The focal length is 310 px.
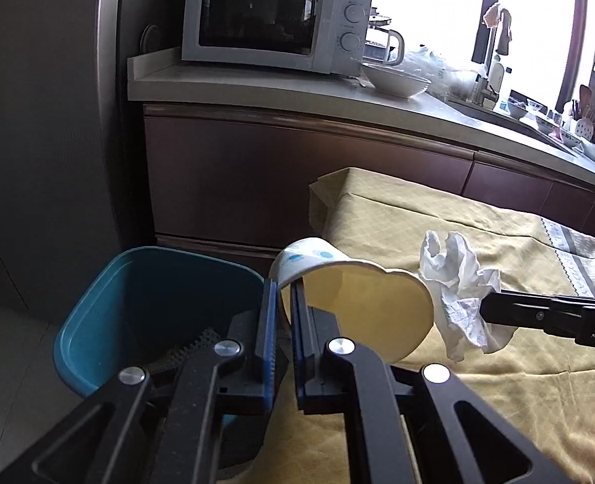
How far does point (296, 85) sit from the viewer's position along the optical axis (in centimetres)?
53.8

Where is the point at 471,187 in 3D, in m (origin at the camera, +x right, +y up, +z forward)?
(0.414, 0.119, 0.639)

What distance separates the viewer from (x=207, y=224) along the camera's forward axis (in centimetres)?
67.2

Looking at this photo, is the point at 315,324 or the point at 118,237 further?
the point at 118,237

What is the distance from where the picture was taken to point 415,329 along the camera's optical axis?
15.0 centimetres

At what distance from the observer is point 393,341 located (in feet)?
0.508

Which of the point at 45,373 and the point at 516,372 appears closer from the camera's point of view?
the point at 516,372

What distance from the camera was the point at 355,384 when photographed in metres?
0.069

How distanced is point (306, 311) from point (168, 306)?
0.314 meters

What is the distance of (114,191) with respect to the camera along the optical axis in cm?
52.5

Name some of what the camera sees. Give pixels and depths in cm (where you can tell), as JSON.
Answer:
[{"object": "bowl", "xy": [395, 80], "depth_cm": 62.4}, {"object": "tall grey fridge", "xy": [27, 85]}, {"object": "microwave", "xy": [272, 20], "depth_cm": 56.8}, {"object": "white paper cup", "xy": [358, 311], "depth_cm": 15.3}, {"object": "blue bin", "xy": [137, 311], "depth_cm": 34.6}, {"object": "tissue", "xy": [460, 291], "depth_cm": 16.2}]

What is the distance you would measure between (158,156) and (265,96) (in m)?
0.250

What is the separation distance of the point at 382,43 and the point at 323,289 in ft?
3.374

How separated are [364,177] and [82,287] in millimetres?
733

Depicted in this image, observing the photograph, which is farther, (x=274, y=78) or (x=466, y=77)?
(x=466, y=77)

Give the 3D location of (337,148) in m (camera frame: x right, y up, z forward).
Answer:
(0.077, 0.178, 0.571)

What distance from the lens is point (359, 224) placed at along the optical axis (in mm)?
338

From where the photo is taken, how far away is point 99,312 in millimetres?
274
